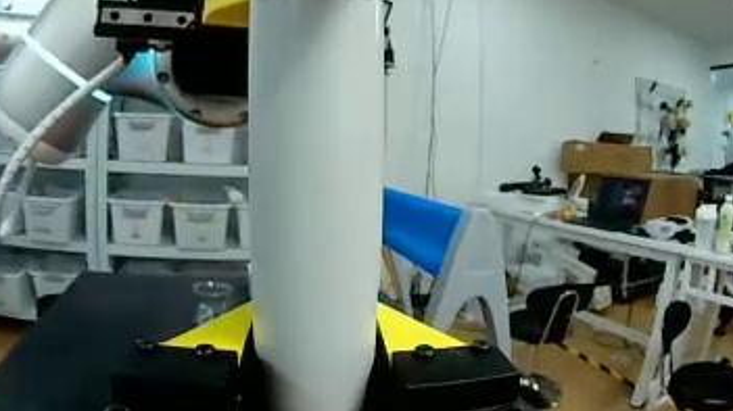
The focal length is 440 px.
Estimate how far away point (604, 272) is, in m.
2.640
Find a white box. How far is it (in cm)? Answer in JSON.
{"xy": [209, 144], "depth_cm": 210.8}
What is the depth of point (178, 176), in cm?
234.2
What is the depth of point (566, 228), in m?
1.837
